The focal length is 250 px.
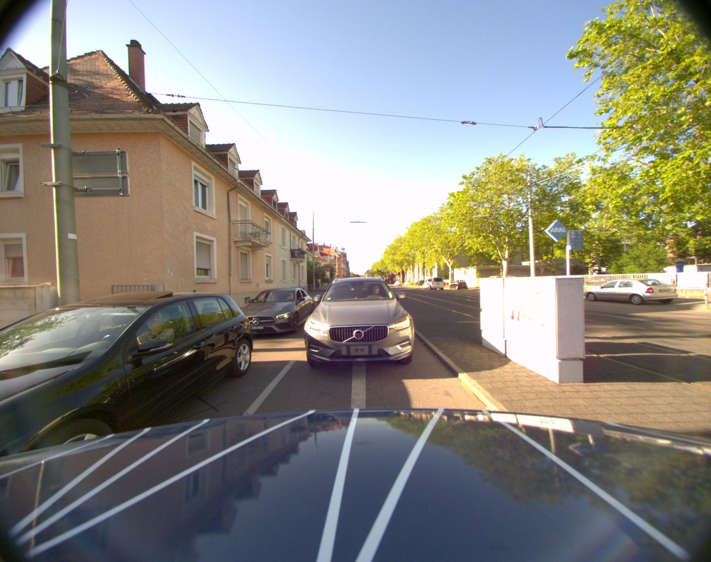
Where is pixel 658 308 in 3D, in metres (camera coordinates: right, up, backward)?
(15.59, -1.25, -12.91)

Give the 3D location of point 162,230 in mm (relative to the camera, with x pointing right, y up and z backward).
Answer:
(-7253, 1969, -9328)

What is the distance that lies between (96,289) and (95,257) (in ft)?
3.95

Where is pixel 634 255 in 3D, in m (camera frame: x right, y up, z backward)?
(23.78, 2.46, -21.43)

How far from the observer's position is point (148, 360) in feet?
7.70

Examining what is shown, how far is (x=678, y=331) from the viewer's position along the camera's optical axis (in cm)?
661

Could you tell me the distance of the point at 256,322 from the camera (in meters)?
7.05

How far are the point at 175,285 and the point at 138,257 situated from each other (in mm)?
1535

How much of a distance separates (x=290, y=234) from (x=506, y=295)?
81.6 feet

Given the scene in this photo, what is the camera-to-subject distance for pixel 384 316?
174 inches

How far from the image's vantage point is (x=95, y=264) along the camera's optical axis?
922cm

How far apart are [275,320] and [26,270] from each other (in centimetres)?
1027

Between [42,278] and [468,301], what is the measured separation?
2033cm

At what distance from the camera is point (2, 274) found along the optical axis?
9.44m

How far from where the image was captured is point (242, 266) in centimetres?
1604

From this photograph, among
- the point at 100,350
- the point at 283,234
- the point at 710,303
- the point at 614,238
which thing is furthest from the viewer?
the point at 614,238

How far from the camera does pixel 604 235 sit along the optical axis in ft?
128

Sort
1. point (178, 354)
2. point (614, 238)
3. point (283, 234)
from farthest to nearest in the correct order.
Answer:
point (614, 238)
point (283, 234)
point (178, 354)

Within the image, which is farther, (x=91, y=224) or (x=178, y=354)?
(x=91, y=224)

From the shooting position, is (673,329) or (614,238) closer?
(673,329)

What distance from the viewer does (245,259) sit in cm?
1657

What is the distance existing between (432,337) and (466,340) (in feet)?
2.88

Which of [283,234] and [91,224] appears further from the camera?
[283,234]
